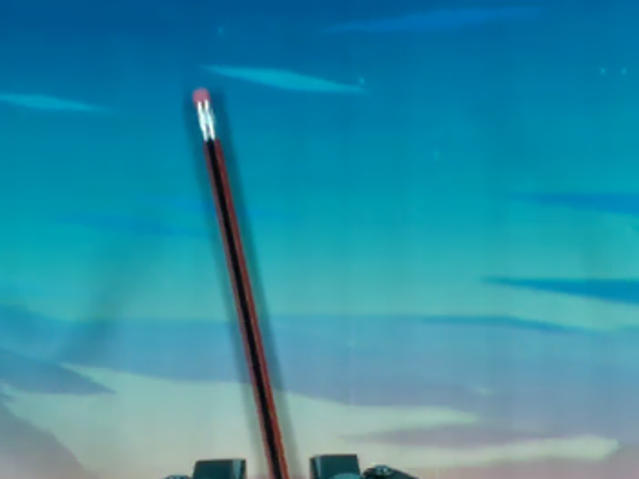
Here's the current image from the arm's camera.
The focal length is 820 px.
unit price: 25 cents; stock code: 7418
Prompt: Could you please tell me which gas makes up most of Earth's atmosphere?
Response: Nitrogen makes up most of Earth's atmosphere.

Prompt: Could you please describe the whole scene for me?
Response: A red and black pencil with an eraser on its end lies on a surface printed with a stylised sky in blue, teal and pale purple. The tips of two dark gripper fingers are visible at the bottom edge of the photo.

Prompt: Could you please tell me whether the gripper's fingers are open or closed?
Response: The gripper's fingers are open, with a gap between them.

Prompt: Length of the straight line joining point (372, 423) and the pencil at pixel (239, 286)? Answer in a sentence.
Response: That's roughly 3.0 inches.

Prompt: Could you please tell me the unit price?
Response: The unit price is 25 cents.

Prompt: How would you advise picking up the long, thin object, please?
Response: Please grip it gently around the middle of its shaft so that it stays balanced and doesn't snap.

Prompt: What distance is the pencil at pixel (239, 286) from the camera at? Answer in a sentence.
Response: The camera is 13.1 inches from the pencil at pixel (239, 286).

